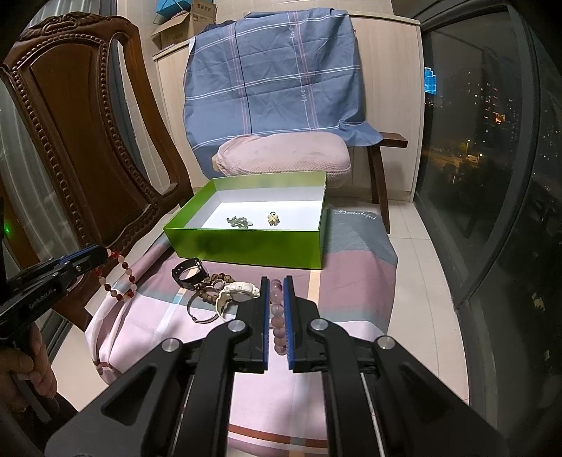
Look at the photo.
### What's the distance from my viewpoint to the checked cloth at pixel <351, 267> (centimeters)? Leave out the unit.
30.4

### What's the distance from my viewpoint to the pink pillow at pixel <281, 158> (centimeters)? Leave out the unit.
51.9

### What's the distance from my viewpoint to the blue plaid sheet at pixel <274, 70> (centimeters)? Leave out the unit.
86.5

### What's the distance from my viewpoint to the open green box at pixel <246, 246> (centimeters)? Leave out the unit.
32.0

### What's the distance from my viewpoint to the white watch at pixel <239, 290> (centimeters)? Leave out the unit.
26.1

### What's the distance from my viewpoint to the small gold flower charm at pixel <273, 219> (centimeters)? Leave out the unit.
42.2

